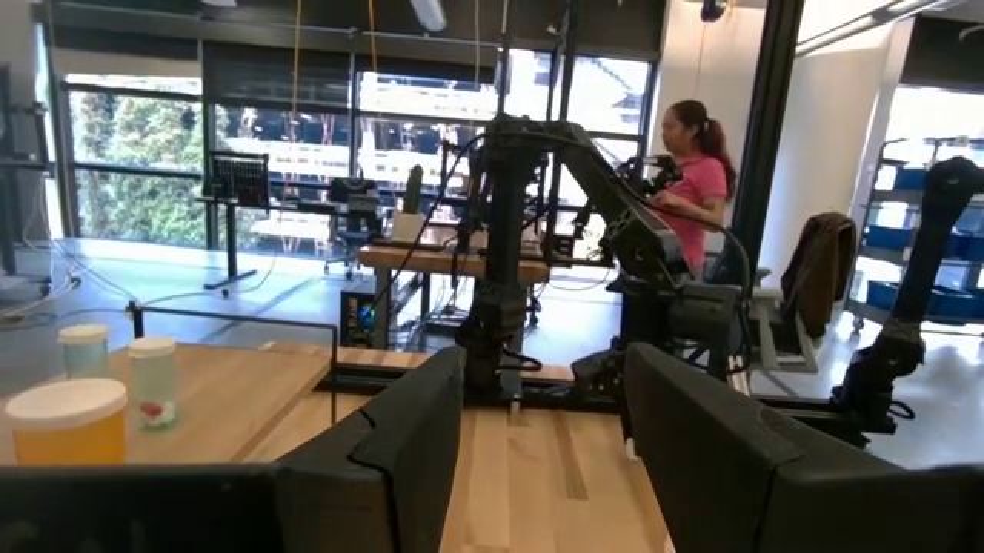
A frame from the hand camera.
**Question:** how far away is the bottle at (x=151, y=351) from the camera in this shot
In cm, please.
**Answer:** 33cm

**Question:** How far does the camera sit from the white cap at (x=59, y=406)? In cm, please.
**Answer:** 24cm

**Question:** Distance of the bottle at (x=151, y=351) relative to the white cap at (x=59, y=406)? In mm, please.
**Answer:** 98mm

